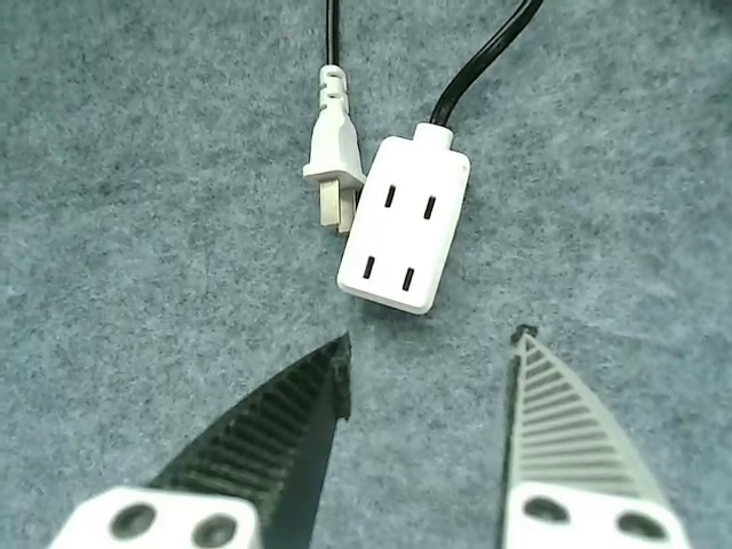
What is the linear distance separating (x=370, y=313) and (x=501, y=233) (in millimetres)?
50

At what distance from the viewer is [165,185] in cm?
18.5

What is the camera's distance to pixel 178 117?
0.18 meters

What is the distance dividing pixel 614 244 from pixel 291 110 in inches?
4.43

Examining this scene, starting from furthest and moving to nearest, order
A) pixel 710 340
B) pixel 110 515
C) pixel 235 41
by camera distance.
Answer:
pixel 235 41 → pixel 710 340 → pixel 110 515

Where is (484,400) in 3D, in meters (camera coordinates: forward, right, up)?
(0.167, 0.039, -0.041)

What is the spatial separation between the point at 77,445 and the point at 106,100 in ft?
0.42

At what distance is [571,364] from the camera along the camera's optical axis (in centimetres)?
16.2

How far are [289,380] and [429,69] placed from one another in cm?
11.1

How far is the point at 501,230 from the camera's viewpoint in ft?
0.54

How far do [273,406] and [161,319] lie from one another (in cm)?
10.2

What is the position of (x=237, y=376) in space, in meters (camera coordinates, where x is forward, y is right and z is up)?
(0.182, -0.045, -0.036)

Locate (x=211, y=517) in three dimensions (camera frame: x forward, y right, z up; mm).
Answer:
(72, -21, -34)

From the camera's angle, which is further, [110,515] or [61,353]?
[61,353]

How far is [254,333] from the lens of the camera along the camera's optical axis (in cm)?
18.1

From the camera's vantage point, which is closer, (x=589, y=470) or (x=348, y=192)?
(x=589, y=470)

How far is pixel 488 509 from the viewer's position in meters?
0.17

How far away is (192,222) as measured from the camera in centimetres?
18.4

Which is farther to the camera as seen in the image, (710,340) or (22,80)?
(22,80)

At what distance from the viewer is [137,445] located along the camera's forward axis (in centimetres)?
19.1

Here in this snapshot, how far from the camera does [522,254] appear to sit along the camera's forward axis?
6.41 inches

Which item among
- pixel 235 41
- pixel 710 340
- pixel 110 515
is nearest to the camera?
pixel 110 515

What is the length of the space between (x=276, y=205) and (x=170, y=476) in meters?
0.11
